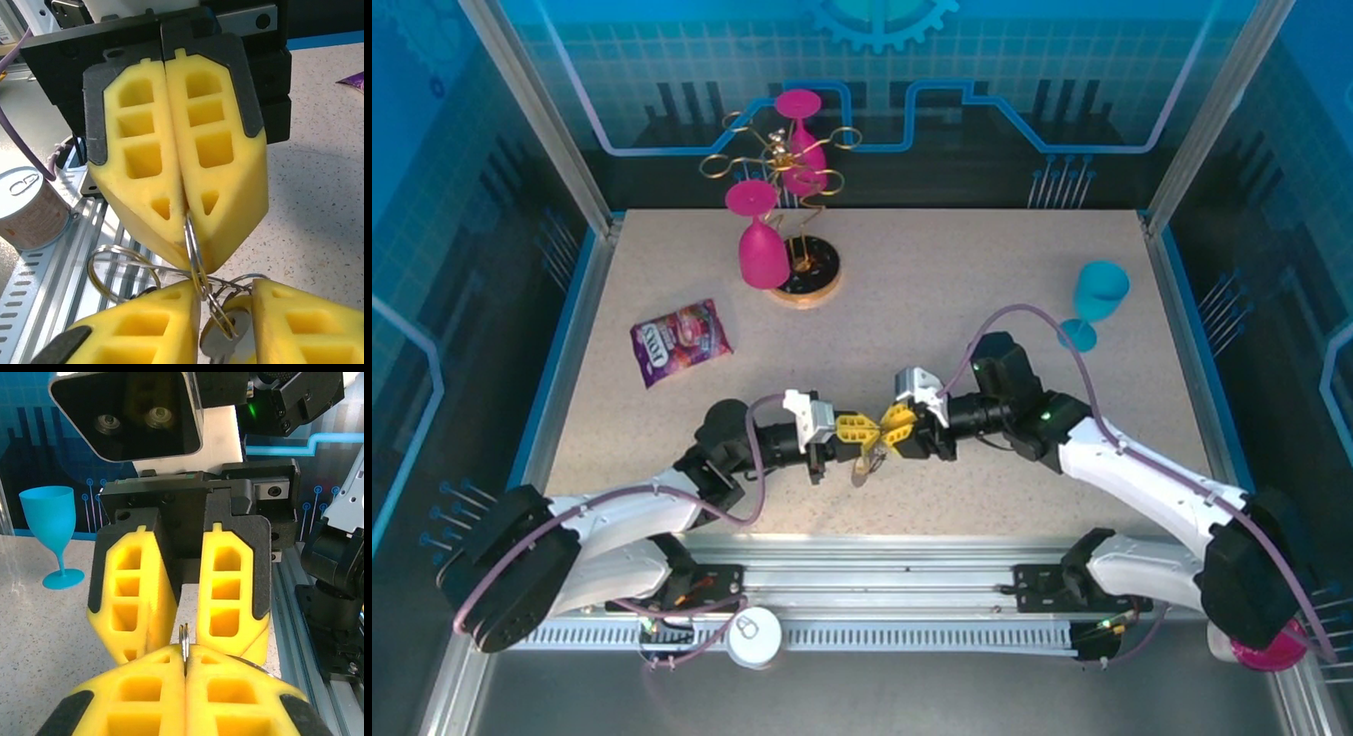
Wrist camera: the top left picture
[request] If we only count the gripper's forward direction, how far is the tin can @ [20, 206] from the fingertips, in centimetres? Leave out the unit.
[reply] 18.8
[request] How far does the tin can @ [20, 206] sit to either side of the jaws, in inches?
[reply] 8.0 to the left
